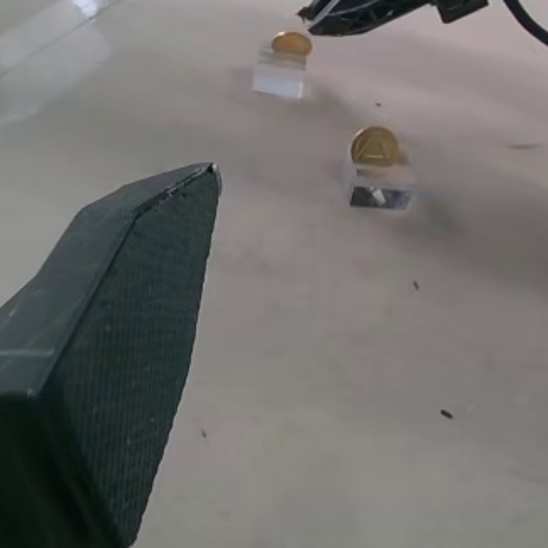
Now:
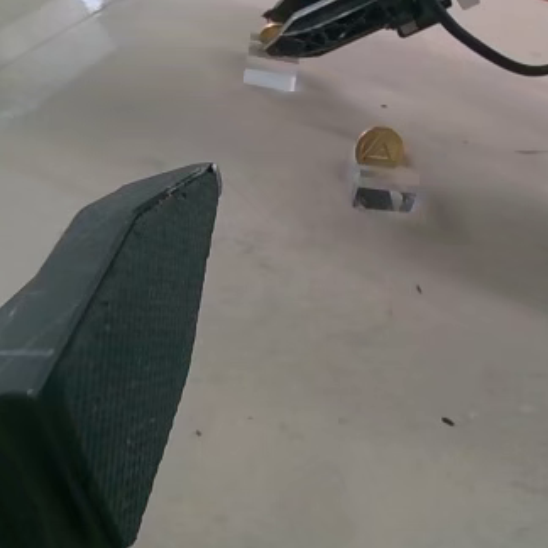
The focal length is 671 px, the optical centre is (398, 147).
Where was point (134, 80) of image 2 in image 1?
[132, 84]
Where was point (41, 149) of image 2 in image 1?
[42, 155]
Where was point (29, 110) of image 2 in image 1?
[29, 117]
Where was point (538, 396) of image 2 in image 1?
[535, 387]
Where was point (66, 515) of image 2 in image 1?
on the gripper
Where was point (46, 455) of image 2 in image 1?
on the gripper
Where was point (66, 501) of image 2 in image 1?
on the gripper
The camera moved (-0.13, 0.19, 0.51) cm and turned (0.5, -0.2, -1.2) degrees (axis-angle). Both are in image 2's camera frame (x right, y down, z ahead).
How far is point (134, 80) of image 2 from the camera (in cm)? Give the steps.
Match in image 1: (132, 84)
Lens distortion: small
Without the rotation = (132, 84) rotated by (-0.5, 0.2, 1.2) degrees = (136, 84)
Shift in y = 84 - 80 = 4 px, too small to triangulate
Estimated depth ≈ 35.2 cm
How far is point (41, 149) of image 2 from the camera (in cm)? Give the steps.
Match in image 1: (42, 155)
Lens distortion: small
Without the rotation = (42, 155) rotated by (-0.5, 0.2, 1.2) degrees = (45, 153)
Shift in x = 45 - 41 = 4 px, too small to triangulate
Estimated depth ≈ 28.9 cm
